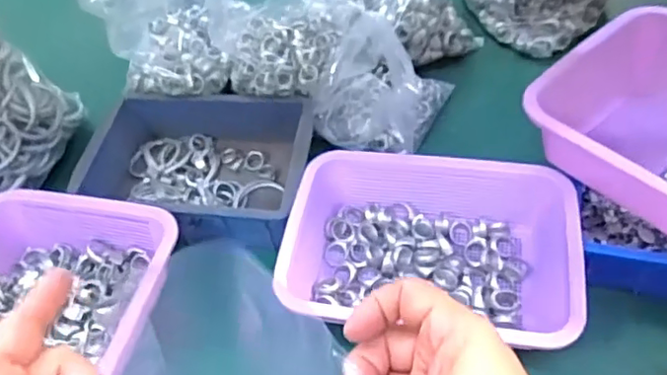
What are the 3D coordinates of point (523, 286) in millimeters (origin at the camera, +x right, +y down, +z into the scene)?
(186, 97, 589)

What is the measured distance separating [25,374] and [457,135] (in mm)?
582

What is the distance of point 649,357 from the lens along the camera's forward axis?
53.5 centimetres

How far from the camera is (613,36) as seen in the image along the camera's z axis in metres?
0.600

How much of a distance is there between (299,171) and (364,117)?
129 mm

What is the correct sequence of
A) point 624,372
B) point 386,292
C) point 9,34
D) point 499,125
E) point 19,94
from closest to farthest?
point 386,292 < point 624,372 < point 19,94 < point 499,125 < point 9,34

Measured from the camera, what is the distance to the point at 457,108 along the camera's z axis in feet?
2.525

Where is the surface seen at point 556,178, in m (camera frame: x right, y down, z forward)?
(0.215, -0.009, 0.579)

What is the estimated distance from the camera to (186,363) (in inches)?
22.92

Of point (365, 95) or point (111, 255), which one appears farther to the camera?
point (365, 95)

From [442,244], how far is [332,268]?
115 mm

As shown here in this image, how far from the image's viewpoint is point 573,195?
0.561 m

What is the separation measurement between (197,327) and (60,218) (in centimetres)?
19.4

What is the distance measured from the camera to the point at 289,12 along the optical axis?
73.2 cm

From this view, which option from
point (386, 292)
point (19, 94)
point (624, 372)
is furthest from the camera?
point (19, 94)

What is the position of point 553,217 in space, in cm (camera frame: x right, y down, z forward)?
(21.0, 2.9, 57.5)

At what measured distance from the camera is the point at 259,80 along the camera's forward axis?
682mm

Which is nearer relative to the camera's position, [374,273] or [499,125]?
[374,273]

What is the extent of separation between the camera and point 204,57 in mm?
728

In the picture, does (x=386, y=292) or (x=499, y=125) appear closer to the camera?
(x=386, y=292)

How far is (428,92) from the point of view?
74.7 centimetres

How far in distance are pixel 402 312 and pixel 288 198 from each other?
331 mm

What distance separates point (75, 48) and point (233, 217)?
1.851ft
